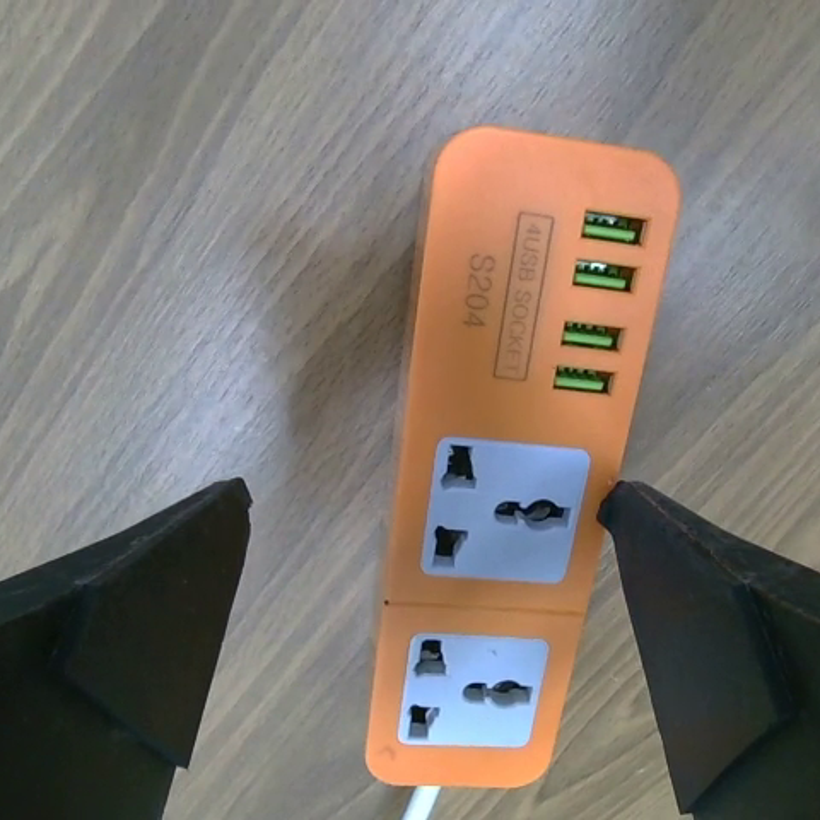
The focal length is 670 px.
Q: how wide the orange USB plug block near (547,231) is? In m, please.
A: Around 0.047 m
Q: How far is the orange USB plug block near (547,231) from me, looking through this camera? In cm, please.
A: Around 12.8 cm
